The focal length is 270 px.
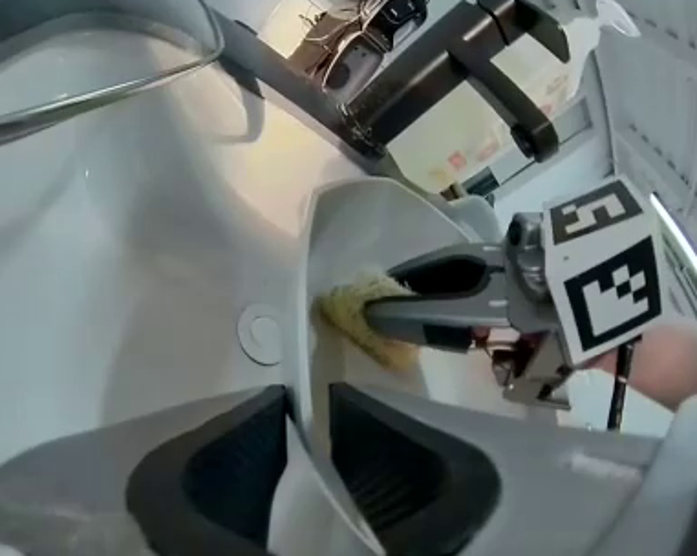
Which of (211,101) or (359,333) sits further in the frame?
(359,333)

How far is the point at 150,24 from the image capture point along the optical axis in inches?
3.70

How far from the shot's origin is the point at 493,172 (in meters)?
3.427

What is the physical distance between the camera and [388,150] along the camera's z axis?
0.273 m

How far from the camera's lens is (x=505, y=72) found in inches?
7.88

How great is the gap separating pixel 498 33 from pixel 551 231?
0.157 m

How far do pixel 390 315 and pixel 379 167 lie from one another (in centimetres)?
14.0

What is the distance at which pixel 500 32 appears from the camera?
15.7 centimetres

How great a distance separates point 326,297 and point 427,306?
74mm

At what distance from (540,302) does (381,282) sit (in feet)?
0.354

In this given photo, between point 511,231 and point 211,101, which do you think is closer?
point 211,101

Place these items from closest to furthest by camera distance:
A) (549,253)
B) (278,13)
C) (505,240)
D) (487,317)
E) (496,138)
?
1. (549,253)
2. (487,317)
3. (505,240)
4. (496,138)
5. (278,13)

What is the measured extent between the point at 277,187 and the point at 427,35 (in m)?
0.179

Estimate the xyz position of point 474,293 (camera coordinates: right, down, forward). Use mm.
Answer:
(83, 11, 181)

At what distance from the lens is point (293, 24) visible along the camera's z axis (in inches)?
54.12

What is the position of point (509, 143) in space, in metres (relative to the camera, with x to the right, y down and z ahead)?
(0.183, -0.142, 0.272)

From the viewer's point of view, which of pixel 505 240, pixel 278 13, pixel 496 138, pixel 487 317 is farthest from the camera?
pixel 278 13

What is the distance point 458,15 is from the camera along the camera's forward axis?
16.1cm

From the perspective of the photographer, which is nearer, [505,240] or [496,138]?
[505,240]

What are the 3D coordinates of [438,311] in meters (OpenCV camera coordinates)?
(0.058, 0.022, 0.180)

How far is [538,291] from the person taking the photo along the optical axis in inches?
5.88

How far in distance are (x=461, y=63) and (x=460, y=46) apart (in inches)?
0.57

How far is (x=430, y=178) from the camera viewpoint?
28.0cm
